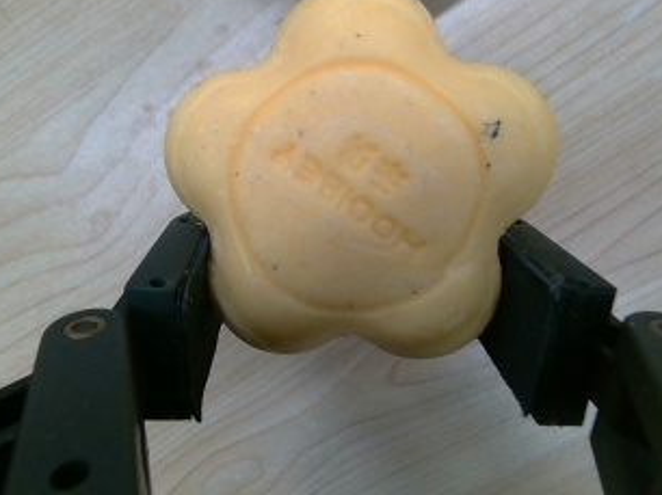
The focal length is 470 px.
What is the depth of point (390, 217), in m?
0.071
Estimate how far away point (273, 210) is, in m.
0.073
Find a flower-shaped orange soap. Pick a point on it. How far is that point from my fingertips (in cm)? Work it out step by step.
Where the fingertips would meet: pixel (338, 244), depth ≈ 11.2 cm
Flower-shaped orange soap: pixel (362, 154), depth ≈ 6.9 cm
Ahead = object depth − fingertip depth = 6.9 − 11.2 = -4.3 cm
Right of the fingertips ≈ 0.0 cm
Down from the fingertips ≈ -1.4 cm
Distance = √(ahead² + right² + down²) = √((-4.3)² + 0.0² + (-1.4)²) = 4.5 cm
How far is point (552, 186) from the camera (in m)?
0.139
